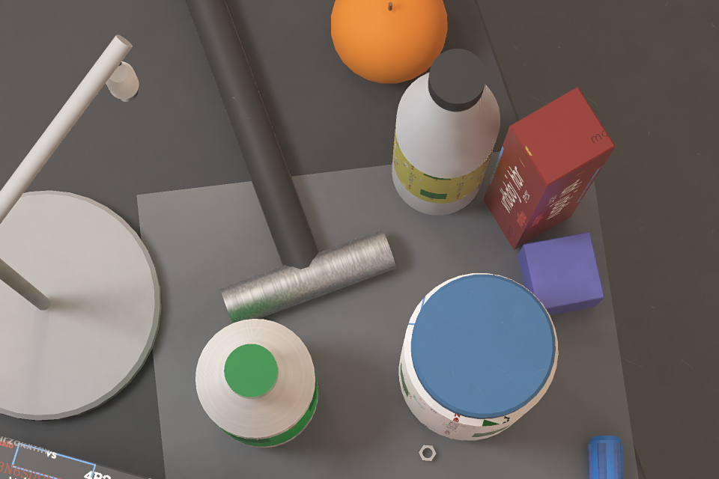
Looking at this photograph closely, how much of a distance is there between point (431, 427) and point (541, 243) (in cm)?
13.4

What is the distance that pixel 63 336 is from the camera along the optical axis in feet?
3.67

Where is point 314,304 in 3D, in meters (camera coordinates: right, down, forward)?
(-0.029, 0.042, 1.136)

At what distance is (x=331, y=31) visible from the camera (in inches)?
44.38

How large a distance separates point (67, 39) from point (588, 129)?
39.3 cm

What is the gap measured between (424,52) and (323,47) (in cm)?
8.6

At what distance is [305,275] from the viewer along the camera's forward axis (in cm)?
111.3

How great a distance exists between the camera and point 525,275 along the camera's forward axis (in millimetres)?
1121

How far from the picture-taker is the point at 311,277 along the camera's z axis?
3.649 ft

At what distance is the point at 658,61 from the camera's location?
2.07m

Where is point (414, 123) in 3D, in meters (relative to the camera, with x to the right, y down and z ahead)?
(0.031, -0.065, 0.992)

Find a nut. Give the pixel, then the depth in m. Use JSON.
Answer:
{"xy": [429, 447], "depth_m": 1.115}

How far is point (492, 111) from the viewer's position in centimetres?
100.0

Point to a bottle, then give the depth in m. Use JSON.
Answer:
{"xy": [258, 382], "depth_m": 0.985}

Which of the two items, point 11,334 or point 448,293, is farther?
point 11,334

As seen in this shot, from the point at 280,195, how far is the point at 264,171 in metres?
0.02

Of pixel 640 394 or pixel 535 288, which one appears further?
pixel 640 394

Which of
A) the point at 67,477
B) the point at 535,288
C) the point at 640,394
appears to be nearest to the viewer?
the point at 67,477

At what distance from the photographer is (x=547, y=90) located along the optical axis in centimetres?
206.4
